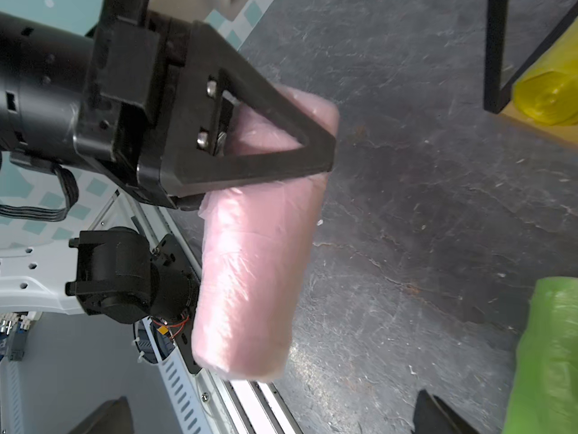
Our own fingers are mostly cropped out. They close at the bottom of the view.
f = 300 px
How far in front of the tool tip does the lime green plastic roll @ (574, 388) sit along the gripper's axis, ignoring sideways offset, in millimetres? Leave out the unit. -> 67
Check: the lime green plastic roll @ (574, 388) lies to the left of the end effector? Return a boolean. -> False
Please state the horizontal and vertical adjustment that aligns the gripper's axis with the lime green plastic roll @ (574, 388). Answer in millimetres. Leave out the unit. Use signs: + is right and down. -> 181, 61
